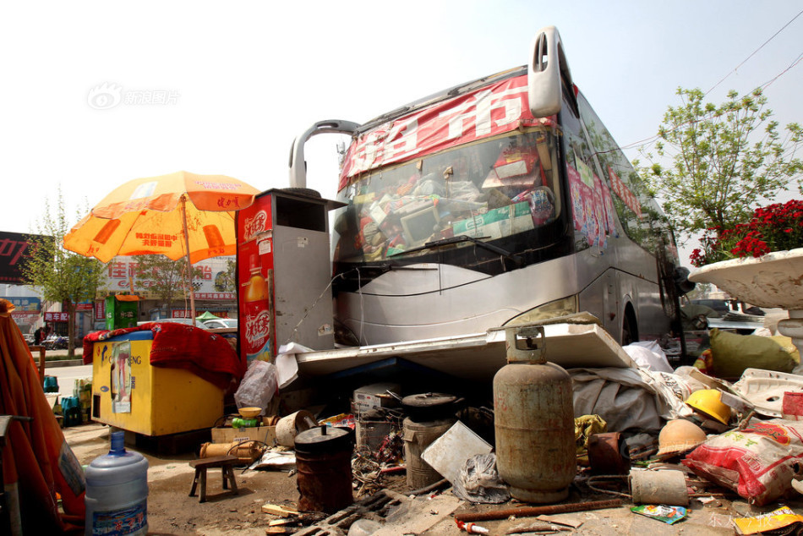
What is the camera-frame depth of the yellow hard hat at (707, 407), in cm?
382.4
